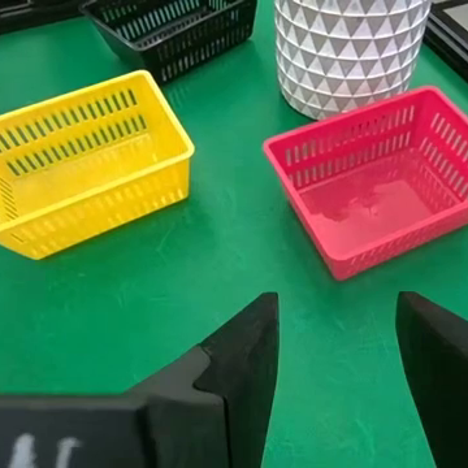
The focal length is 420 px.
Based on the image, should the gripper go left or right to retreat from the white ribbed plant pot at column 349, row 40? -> left
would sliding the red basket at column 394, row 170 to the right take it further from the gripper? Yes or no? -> yes
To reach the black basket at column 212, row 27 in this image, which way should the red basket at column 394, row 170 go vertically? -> up
